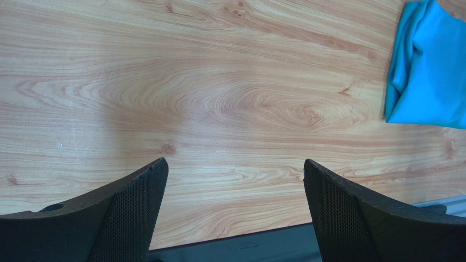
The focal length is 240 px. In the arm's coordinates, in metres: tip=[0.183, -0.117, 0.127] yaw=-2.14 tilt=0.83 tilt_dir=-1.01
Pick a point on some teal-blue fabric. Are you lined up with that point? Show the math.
Teal-blue fabric: pixel (426, 86)
Where the gripper would land if lowered vertically: (188, 135)
Gap right in the picture ≈ 0.385 m
Gap up in the picture ≈ 0.065 m
Picture right, in the arm's axes = (cos(yaw), sin(yaw)) = (cos(-2.14), sin(-2.14)) = (-0.539, -0.842)
Picture up, in the arm's axes = (-sin(yaw), cos(yaw)) = (0.842, -0.539)
Move = gap right × picture right + gap up × picture up = 0.385 × (-0.539, -0.842) + 0.065 × (0.842, -0.539) = (-0.153, -0.359) m
New position = tip + move = (0.183, -0.117) + (-0.153, -0.359) = (0.030, -0.476) m
Length of the move = √((-0.153)² + (-0.359)²) = 0.390 m
Lined up (within 0.02 m)? 0.390 ≥ 0.02, so no
